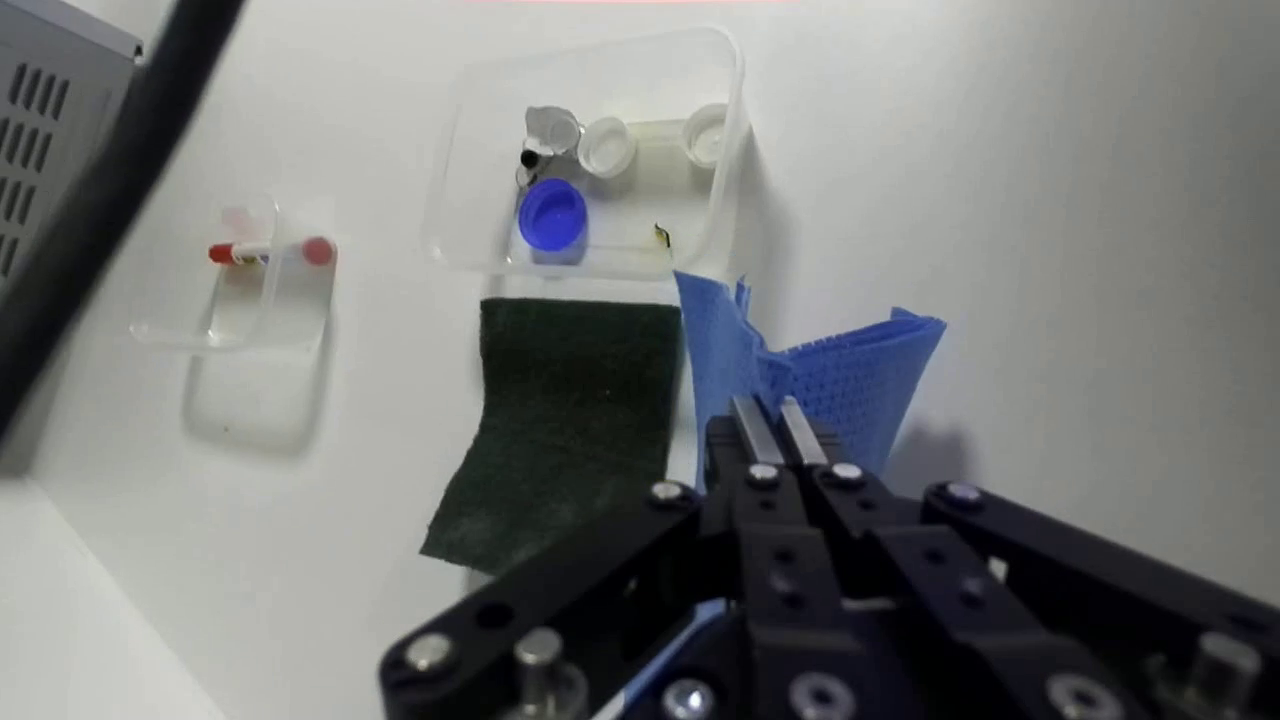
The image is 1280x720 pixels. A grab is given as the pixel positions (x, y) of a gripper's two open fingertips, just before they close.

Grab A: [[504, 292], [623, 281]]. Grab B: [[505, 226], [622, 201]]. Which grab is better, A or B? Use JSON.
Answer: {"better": "B", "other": "misses"}

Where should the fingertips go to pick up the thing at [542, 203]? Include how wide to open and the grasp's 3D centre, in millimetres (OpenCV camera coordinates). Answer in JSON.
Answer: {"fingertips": [[507, 229], [619, 203]], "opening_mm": 75, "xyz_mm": [-44, -80, 402]}

